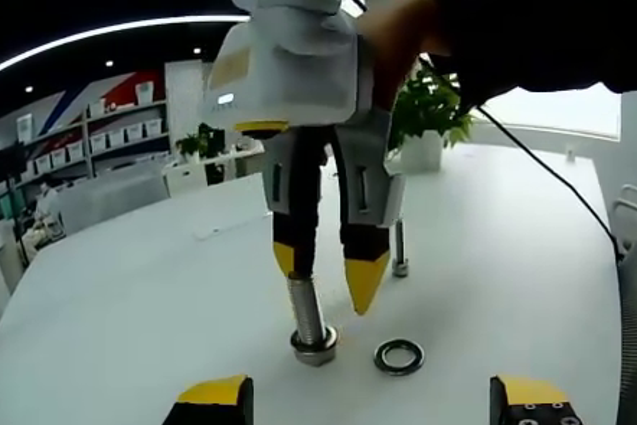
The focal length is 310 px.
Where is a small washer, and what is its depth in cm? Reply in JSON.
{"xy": [398, 343], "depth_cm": 21.8}
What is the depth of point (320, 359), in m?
0.204
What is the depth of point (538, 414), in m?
0.073
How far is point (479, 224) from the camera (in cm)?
45.3
